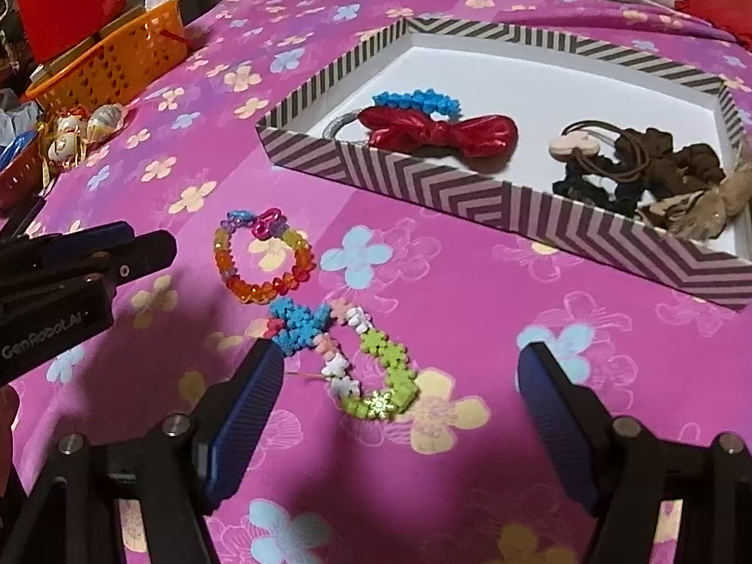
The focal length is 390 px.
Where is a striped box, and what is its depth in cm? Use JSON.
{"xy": [720, 277], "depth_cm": 14.3}
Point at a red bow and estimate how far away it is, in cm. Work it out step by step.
Pixel: (399, 129)
Opposite edges: (365, 127), (517, 139)
Size in pixels = √((517 - 365)² + (139 - 127)²) = 152 px
True size ≈ 10.5 cm
Depth = focal length · true size / size in pixels = 390 · 10.5 / 152 = 26.9 cm
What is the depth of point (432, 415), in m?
0.152
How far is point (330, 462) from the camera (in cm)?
14.4
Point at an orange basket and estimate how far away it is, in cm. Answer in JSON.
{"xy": [120, 65], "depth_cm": 46.6}
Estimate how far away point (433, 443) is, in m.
0.144
